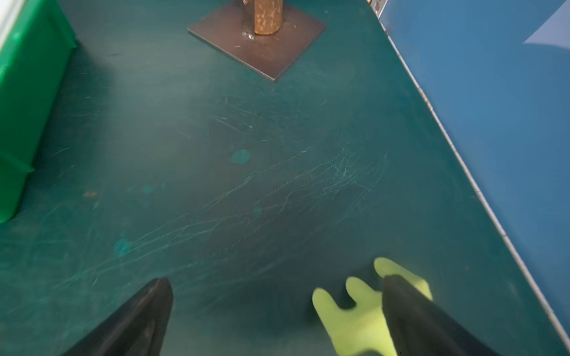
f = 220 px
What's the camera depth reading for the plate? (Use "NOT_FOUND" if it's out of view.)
29.2 centimeters.
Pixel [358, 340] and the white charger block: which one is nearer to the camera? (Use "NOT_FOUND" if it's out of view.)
NOT_FOUND
